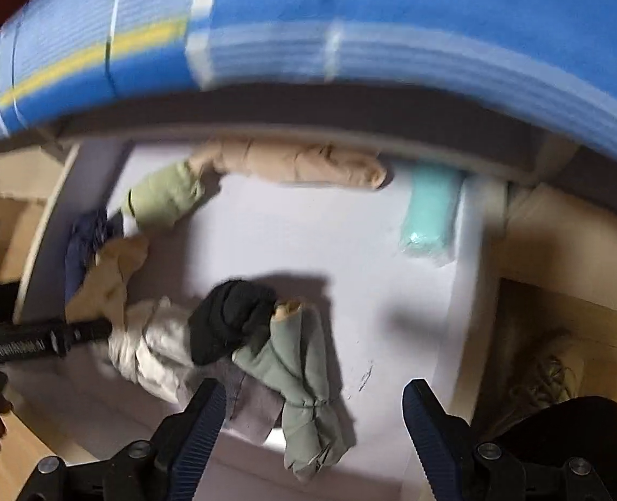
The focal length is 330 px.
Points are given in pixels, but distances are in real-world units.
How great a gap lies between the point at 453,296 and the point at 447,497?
215 millimetres

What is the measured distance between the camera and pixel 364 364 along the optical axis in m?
0.259

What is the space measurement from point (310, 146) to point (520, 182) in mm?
168

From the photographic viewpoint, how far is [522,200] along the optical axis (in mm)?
204

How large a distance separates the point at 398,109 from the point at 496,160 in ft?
0.247

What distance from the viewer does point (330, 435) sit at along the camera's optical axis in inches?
9.50

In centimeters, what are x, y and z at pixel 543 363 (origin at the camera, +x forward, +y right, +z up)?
(31.3, 28.6, -12.7)

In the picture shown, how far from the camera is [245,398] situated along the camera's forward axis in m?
0.253

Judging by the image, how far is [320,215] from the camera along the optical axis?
30.9 cm

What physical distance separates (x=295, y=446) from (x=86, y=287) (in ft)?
0.808

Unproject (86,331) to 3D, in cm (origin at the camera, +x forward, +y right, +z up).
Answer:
(24.9, -20.5, -6.8)

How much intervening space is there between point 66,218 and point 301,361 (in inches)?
12.70

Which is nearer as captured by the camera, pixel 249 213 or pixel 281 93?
pixel 281 93

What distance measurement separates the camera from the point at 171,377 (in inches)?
9.52

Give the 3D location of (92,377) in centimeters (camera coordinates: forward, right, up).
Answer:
(30.1, -24.9, -13.6)

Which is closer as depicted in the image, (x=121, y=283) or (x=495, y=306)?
(x=495, y=306)

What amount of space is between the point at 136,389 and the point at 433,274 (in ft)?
1.017

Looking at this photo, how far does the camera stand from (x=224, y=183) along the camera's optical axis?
341mm

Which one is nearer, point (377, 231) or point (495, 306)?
point (495, 306)

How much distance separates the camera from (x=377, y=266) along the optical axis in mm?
284

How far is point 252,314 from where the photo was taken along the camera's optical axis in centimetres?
24.3
